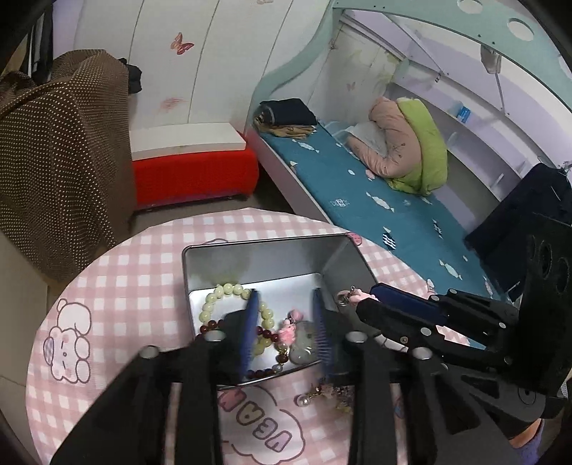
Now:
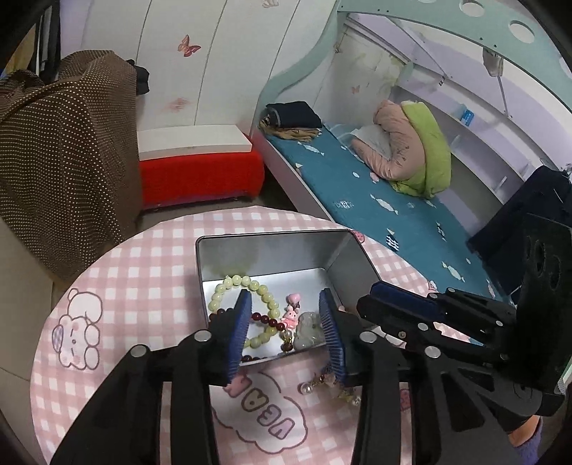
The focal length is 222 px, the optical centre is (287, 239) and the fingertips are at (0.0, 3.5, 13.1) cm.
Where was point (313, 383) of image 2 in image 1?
[310, 395]
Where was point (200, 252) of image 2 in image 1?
[187, 262]
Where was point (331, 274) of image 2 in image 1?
[327, 278]
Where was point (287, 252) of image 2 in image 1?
[282, 258]
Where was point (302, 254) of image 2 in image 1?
[298, 260]
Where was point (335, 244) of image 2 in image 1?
[332, 249]
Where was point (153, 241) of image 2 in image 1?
[141, 248]
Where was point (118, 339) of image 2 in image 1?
[108, 351]
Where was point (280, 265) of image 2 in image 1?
[273, 272]
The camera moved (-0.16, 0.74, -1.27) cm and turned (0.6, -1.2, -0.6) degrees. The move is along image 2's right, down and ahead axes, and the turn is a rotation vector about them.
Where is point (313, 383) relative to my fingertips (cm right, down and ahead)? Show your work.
Same point in image 1: (310, 395)
Lens distortion: too large to triangulate
Depth: about 16.7 cm
Right of the camera: about 2.3 cm
Down from the camera: about 12.9 cm
Offset = (right, down, depth) - fingertips = (2.3, 12.9, 16.7) - (0.0, 3.5, 13.1) = (2.3, 9.4, 3.6) cm
Between the fingers? no
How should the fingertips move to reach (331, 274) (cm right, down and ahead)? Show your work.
Same point in image 1: (327, 278)
Lens distortion: small
With the camera's turn undone = (327, 278) rotated by (-0.6, 1.2, 0.6) degrees = (331, 281)
Parallax in y = 281 - 274 = 7 px, too small to triangulate
Depth: about 24.7 cm
Right of the camera = (x - centre x) * depth / focal length = (331 - 287) * 24.7 / 222 = 4.9 cm
Down from the camera = (y - centre y) * depth / focal length = (274 - 239) * 24.7 / 222 = 3.9 cm
Offset = (right, down, depth) - fingertips = (4.9, 3.9, 24.7) - (0.0, 3.5, 13.1) = (4.9, 0.4, 11.6) cm
Between the fingers? no
